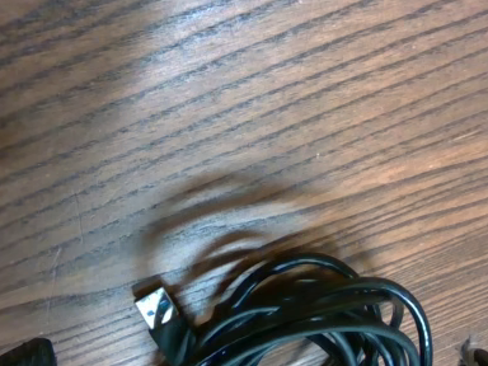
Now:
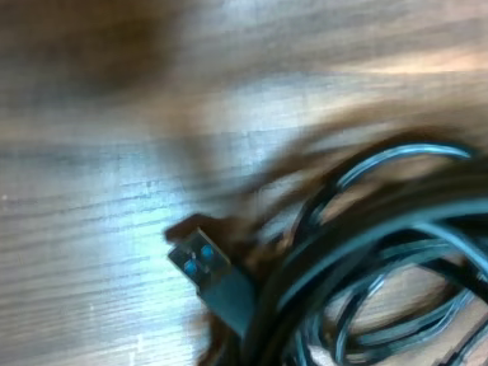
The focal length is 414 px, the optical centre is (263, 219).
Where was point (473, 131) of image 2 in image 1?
[337, 236]
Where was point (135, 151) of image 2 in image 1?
[121, 291]
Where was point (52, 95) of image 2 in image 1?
[70, 270]
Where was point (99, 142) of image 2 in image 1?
[99, 290]
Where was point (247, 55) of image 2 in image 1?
[177, 227]
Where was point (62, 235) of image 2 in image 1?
[81, 351]
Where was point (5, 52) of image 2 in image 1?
[43, 253]
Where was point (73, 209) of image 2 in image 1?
[86, 332]
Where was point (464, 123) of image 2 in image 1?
[328, 233]
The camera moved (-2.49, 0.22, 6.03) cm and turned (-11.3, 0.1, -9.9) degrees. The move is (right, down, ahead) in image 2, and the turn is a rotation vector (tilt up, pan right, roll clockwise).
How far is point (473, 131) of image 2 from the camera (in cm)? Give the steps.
Match in image 1: (337, 236)
Lens distortion: small
Without the rotation = (337, 236) rotated by (11.3, -0.1, 9.9) degrees = (340, 167)
Parallax in x = 340 - 473 = -133 px
Pixels from centre = 340 - 263 = 77 px
Depth = (focal length × move right - pixels from centre × move ahead) / parallax = (414 × (-2.49) - 77 × 6.03) / (-133) = (-1030.86 - 464.31) / (-133) = -1495.17 / (-133) = 11.2 cm
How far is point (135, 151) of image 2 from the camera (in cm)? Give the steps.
Match in image 1: (121, 291)
Lens distortion: small
Without the rotation = (121, 291) rotated by (11.3, -0.1, 9.9) degrees = (118, 184)
Parallax in y = 184 - 151 = 33 px
Pixels from centre = 184 - 219 = -35 px
Depth = (focal length × move down - pixels from centre × move ahead) / parallax = (414 × 0.22 - (-35) × 6.03) / 33 = (91.08 - (-211.05)) / 33 = 302.13 / 33 = 9.2 cm
